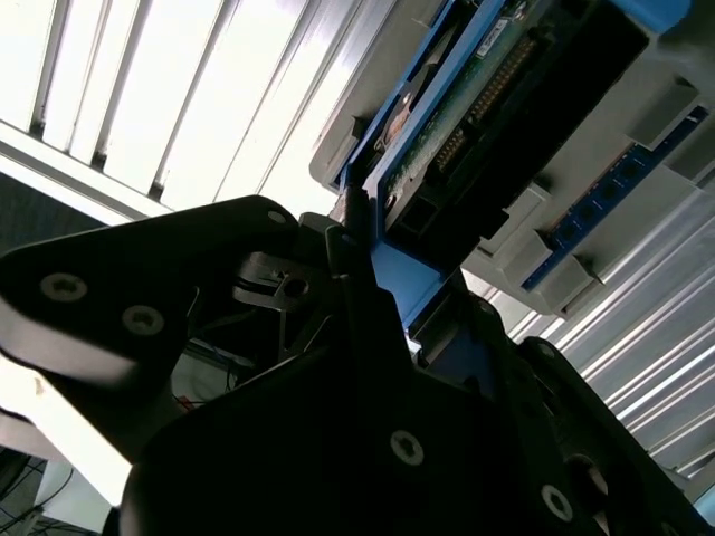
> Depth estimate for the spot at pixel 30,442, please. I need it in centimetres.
7.6
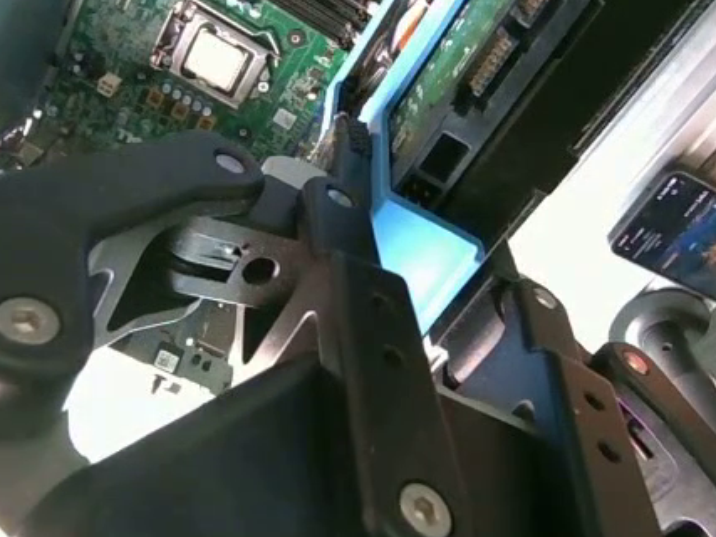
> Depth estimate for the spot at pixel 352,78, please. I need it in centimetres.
21.0
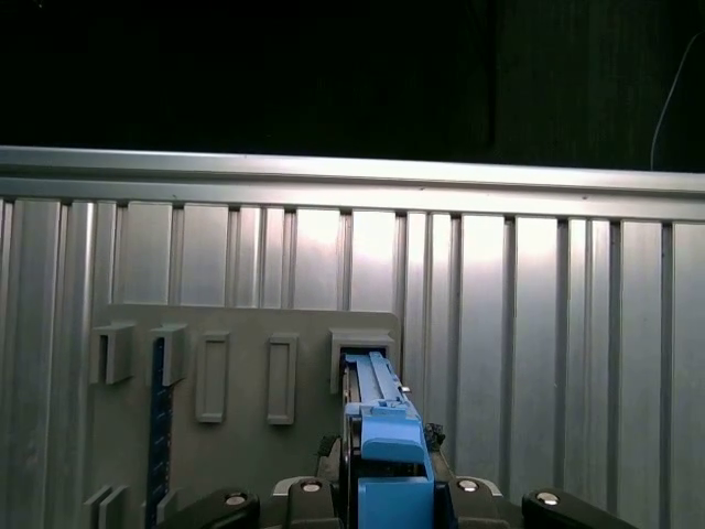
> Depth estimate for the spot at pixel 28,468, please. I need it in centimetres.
29.8
